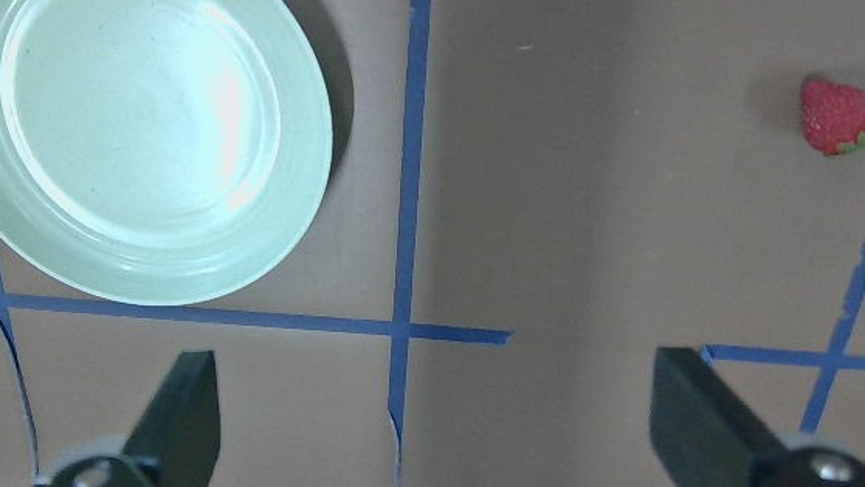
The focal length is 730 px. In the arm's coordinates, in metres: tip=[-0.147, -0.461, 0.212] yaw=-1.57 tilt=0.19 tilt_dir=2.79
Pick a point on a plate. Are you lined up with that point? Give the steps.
Plate: at (129, 98)
Where the gripper would land: (441, 103)
Error right in the image: about -0.157 m
Error up in the image: about 0.004 m
Image right, in the arm's axes = (cos(yaw), sin(yaw)) = (cos(-1.57), sin(-1.57)) = (0.001, -1.000)
Image up, in the arm's axes = (-sin(yaw), cos(yaw)) = (1.000, 0.001)
Move = error right * image right + error up * image up = -0.157 * (0.001, -1.000) + 0.004 * (1.000, 0.001) = (0.004, 0.157) m
Goal = tip + move = (-0.147, -0.461) + (0.004, 0.157) = (-0.143, -0.304) m
Distance to move = sqrt(0.004^2 + 0.157^2) = 0.157 m
Lined up (within 0.02 m)? 0.157 >= 0.02, so no
